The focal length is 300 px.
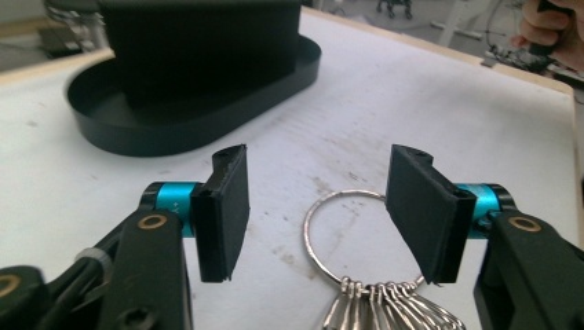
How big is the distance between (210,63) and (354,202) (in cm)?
20.3

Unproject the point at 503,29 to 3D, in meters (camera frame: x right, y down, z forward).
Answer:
(2.017, -1.297, 2.831)

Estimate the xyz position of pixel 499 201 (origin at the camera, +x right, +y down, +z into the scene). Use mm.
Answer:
(55, 10, 78)

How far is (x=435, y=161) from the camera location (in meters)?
0.277

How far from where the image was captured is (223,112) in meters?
0.256

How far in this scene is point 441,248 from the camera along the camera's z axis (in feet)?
0.254

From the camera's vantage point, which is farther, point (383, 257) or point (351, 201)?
point (351, 201)

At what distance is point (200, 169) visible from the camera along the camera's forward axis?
23.9cm

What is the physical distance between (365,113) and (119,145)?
24.2cm

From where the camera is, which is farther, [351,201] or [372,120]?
[372,120]

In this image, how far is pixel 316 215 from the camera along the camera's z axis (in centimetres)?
21.6

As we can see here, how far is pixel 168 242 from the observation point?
63mm

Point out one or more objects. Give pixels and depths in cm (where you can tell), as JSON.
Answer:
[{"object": "tray", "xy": [171, 127], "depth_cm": 23.0}, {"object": "big steel key ring", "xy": [349, 238]}]

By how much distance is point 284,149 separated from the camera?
0.270 meters

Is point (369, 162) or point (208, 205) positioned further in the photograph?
point (369, 162)

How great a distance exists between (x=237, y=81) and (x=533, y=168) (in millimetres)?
313

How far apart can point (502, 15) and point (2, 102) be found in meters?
3.598

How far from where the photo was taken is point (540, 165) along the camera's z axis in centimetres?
28.9
